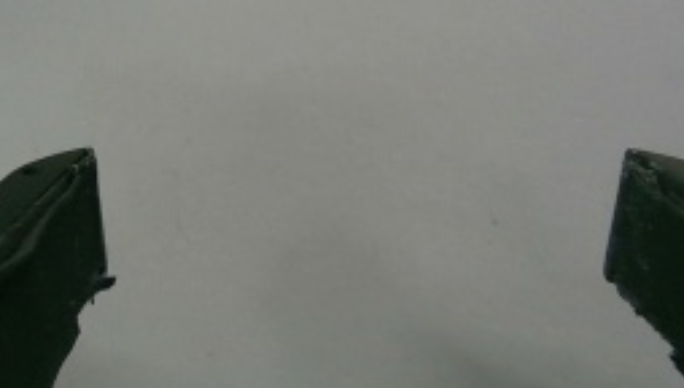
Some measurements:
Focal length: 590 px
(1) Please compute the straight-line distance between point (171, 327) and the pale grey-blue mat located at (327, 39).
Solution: 0.102 metres.
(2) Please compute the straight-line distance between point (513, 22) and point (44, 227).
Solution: 0.164 metres.
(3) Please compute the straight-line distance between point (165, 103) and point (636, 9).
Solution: 0.157 metres.
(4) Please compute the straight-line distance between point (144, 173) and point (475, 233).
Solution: 0.090 metres.
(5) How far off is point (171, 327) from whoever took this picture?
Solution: 0.137 metres.
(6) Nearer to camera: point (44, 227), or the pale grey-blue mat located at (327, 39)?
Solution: Point (44, 227).
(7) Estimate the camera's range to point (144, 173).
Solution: 0.159 metres.
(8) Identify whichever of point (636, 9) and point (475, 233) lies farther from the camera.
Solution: Point (636, 9).
